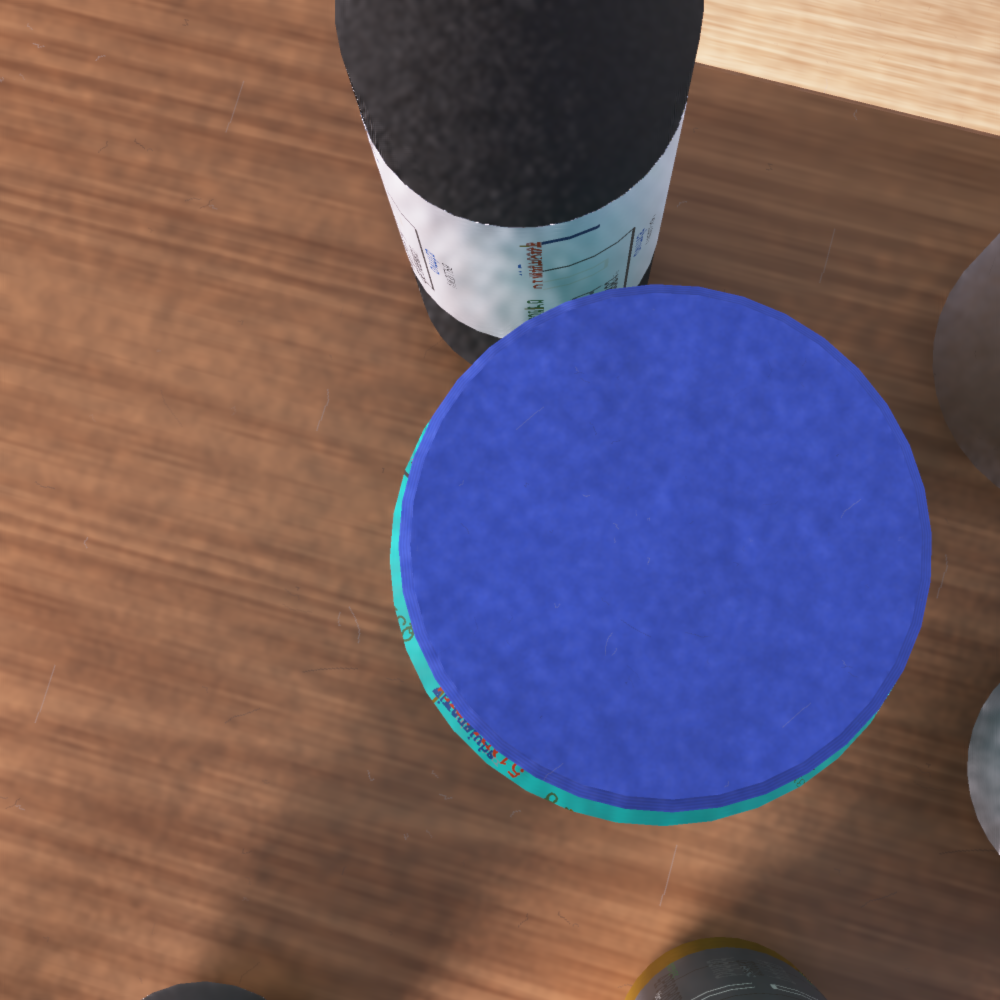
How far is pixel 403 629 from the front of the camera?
0.736 feet

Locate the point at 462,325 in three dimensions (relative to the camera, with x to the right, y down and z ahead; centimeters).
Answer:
(-0.9, -4.1, 31.9)

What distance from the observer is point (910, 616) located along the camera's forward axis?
0.20 meters

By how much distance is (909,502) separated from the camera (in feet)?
0.67

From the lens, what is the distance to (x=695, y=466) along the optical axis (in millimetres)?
207

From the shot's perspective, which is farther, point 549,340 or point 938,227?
point 938,227

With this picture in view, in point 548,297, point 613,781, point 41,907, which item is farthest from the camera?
point 41,907

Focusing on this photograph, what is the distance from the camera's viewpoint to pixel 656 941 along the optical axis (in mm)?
332

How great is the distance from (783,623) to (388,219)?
0.648 ft

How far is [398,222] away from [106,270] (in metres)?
0.12

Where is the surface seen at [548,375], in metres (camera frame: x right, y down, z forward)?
(0.007, -0.019, 0.210)

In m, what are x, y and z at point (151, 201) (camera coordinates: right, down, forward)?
(-0.093, -0.080, 0.365)

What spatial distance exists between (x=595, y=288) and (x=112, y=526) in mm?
146

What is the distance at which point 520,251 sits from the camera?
253 mm

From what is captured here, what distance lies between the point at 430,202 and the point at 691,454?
7.0cm

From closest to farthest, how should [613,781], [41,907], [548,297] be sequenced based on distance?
[613,781], [548,297], [41,907]

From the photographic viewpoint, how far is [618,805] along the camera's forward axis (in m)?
0.20

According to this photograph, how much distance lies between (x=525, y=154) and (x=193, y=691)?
18.6cm

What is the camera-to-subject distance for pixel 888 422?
20.7 centimetres

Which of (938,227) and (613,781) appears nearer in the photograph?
(613,781)

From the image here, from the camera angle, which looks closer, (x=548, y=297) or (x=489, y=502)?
(x=489, y=502)

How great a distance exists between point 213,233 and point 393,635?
11.7cm

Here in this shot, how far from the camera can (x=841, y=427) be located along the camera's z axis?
0.21 m
